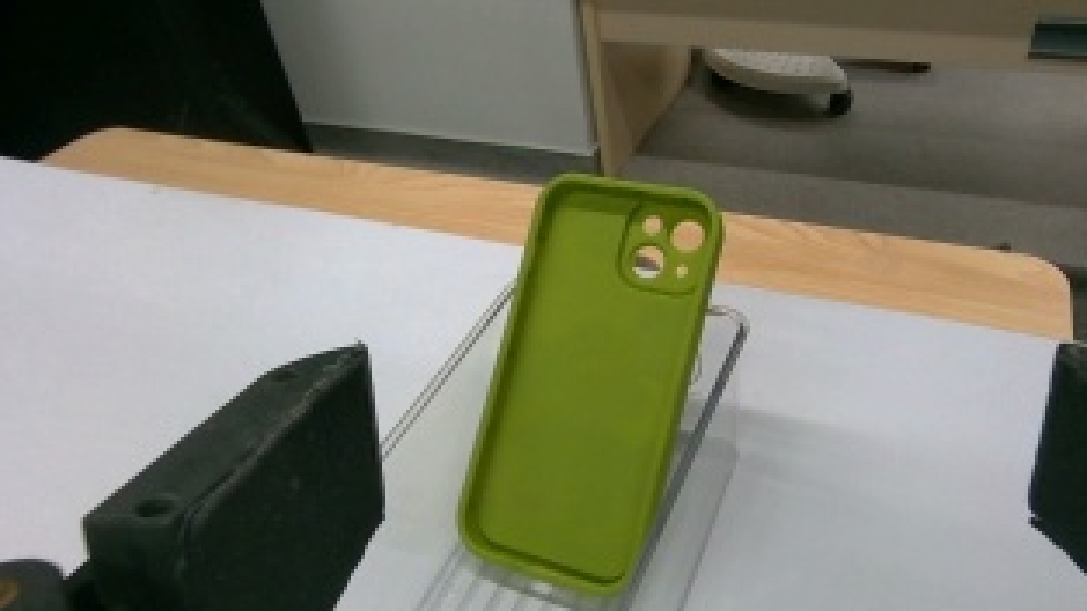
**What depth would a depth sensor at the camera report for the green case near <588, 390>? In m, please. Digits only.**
0.289

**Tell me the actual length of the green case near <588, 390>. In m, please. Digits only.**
0.154

